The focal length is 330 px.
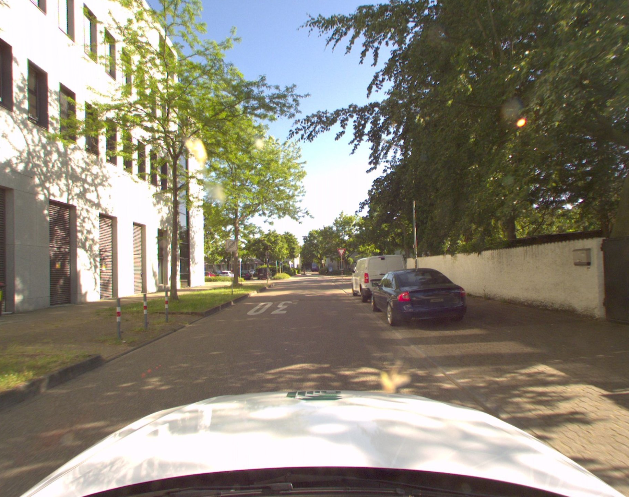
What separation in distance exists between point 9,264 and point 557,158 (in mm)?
15497

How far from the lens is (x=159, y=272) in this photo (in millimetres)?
23223

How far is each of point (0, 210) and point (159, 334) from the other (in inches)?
323

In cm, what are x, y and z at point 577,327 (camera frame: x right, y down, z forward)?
(543, 162, 689)

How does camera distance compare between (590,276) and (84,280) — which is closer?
(590,276)

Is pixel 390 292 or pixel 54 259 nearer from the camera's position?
pixel 390 292

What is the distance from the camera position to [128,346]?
22.5 feet

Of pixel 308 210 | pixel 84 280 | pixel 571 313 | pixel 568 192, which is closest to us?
pixel 571 313

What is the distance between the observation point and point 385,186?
7.52m

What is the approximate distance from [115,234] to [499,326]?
17.8 m

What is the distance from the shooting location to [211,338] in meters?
7.47

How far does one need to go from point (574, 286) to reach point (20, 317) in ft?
50.7

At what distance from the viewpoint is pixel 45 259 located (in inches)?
495

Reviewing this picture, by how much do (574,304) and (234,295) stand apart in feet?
43.6

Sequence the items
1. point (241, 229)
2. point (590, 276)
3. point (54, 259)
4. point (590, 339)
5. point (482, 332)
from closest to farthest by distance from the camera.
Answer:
1. point (590, 339)
2. point (482, 332)
3. point (590, 276)
4. point (54, 259)
5. point (241, 229)

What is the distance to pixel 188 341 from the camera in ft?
24.0

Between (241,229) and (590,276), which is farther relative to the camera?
(241,229)

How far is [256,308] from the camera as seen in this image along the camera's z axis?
12797 millimetres

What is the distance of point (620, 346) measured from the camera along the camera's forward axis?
537cm

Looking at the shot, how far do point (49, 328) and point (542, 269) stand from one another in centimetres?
1315

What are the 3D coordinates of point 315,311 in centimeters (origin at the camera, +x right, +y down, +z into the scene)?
(1, 216, 1145)

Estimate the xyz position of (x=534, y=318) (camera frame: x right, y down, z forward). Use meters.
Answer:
(5.31, 1.68, 8.05)

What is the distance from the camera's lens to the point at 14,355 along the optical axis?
5611 millimetres
